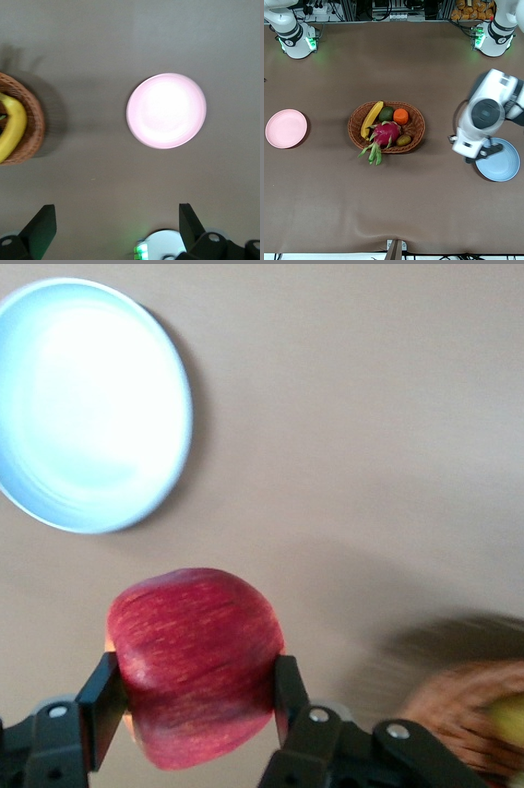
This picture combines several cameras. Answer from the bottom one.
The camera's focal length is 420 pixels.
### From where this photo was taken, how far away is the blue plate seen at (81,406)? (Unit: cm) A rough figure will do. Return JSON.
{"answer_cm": 36}

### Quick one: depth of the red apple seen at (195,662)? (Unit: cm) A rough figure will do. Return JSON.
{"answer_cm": 13}

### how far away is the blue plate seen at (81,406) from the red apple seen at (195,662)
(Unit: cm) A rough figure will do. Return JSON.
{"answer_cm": 29}

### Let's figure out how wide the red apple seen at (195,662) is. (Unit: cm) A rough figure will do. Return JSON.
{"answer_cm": 6}

